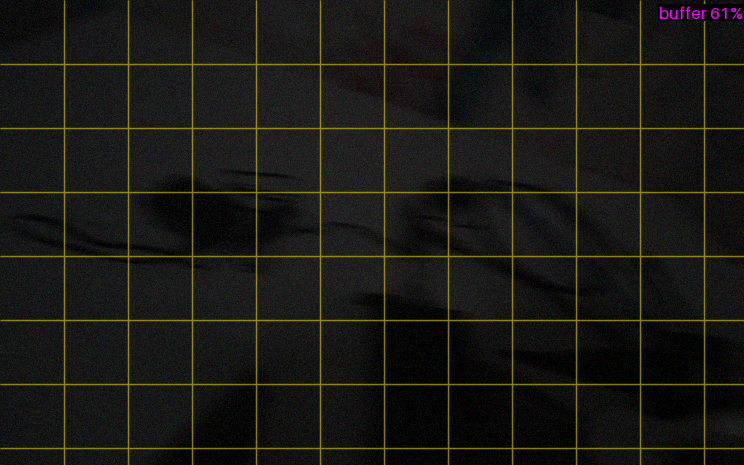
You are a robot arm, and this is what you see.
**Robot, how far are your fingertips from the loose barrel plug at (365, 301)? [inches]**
4.4in.

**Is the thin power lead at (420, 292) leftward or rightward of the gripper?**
Right.

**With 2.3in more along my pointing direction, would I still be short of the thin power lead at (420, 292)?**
Yes.

